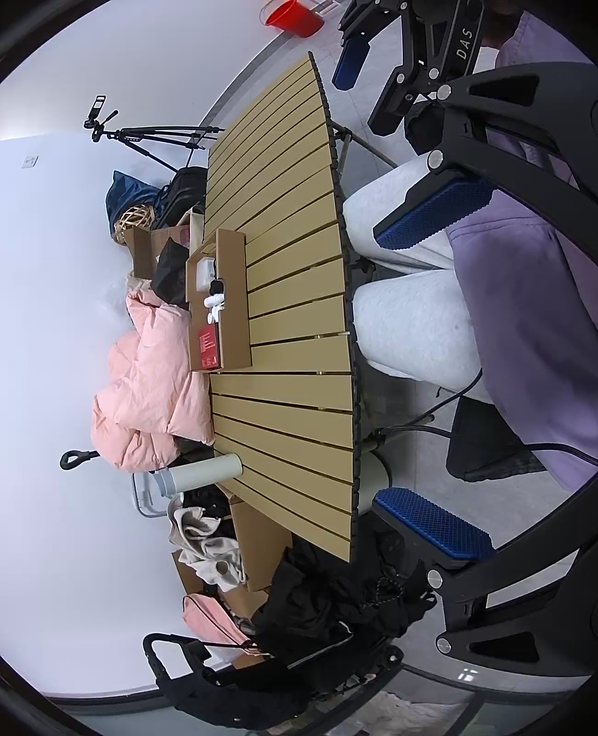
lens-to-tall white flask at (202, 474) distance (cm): 57.2
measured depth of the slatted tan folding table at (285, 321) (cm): 48.5
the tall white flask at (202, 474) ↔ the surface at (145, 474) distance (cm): 64.1
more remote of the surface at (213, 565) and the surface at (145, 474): surface at (145, 474)
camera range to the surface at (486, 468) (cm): 23.5
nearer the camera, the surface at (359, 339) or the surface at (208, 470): surface at (359, 339)
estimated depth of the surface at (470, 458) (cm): 24.9
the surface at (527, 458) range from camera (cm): 21.1
